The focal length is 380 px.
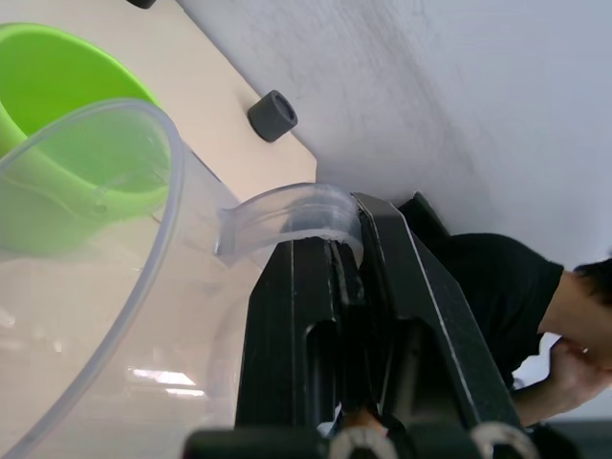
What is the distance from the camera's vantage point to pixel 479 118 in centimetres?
67.9

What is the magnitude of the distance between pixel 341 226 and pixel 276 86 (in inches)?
24.43

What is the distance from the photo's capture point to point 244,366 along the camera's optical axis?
5.9 centimetres

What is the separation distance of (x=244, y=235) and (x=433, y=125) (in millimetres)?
690

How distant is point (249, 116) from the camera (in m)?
0.59

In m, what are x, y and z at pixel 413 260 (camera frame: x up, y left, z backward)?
(-0.006, -0.019, -0.065)

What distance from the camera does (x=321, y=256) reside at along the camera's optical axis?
0.219 ft

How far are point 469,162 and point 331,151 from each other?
28.0 cm

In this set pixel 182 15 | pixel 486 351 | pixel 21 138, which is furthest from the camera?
pixel 182 15

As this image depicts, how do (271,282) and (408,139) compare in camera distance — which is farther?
(408,139)

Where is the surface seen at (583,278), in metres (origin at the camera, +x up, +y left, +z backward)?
(-0.113, -0.595, -0.793)

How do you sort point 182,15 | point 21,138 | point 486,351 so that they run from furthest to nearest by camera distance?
point 182,15, point 21,138, point 486,351

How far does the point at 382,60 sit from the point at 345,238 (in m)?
0.62

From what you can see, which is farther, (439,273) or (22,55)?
(22,55)

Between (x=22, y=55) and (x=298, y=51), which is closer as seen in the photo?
(x=22, y=55)

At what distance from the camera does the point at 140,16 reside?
46.3 centimetres

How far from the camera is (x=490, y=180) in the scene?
0.78 meters

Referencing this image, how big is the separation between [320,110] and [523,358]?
2.284 feet

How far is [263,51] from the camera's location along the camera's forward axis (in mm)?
602

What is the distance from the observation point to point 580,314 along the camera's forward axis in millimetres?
780

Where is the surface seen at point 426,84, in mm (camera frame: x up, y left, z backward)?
(243, -207, -640)

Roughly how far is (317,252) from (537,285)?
0.88 metres

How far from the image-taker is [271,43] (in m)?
0.59
